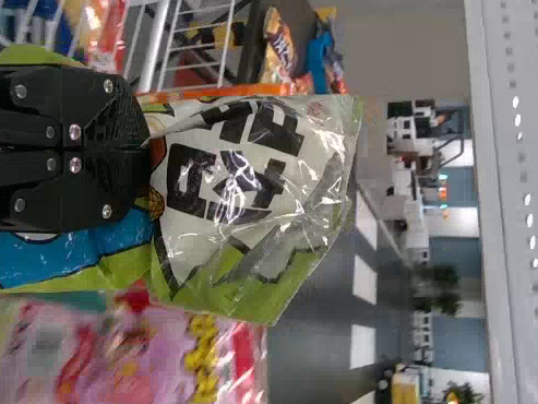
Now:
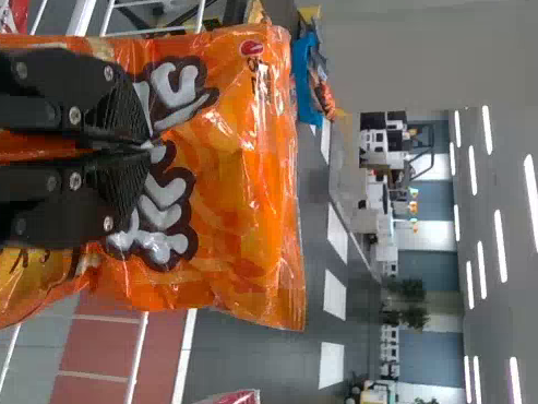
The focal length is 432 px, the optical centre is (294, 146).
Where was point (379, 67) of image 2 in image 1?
[394, 60]
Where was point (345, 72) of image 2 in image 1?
[362, 66]
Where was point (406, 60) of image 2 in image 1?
[419, 53]
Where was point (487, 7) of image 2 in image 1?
hidden
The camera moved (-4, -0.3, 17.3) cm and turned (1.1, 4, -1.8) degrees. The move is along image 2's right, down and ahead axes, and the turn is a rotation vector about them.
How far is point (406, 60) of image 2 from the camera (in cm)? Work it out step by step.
In image 1: (419, 53)
Lens distortion: small
Without the rotation = (419, 53) rotated by (-1.1, -4, 1.8) degrees = (389, 67)
Shift in x = 389 - 406 = -17 px
Pixels from centre = 389 - 294 = 95 px
Depth = (focal length · move right - pixels from centre · move ahead) / shift = (432 · (-4) - 95 · 17.3) / (-17) = (-1728 - 1643.5) / (-17) = -3371.5 / (-17) = 198.3 cm
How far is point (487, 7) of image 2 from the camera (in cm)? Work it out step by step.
In image 1: hidden, so can't triangulate
Estimated depth ≈ 169.3 cm
